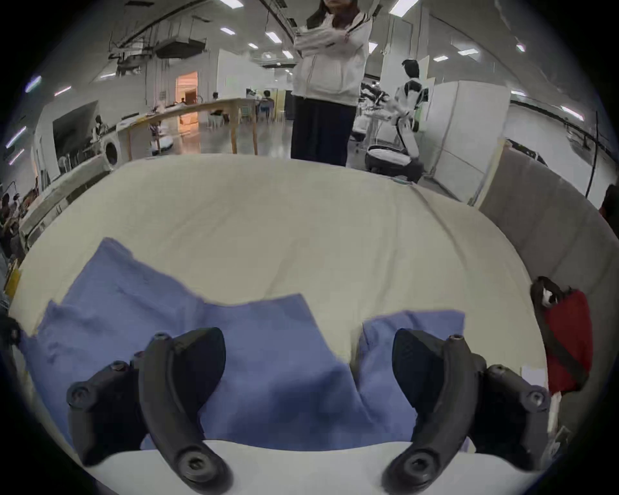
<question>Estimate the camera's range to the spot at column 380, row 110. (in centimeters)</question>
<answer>242.5 centimeters.</answer>
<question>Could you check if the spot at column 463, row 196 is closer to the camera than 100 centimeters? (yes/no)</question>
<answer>No.</answer>
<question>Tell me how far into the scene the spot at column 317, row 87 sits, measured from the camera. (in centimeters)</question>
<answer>66.5 centimeters.</answer>
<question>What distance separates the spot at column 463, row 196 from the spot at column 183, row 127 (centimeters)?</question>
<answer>761.6 centimeters.</answer>
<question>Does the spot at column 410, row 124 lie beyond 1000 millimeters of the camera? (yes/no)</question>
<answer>Yes.</answer>
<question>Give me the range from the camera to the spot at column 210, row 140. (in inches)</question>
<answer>128.0 inches.</answer>
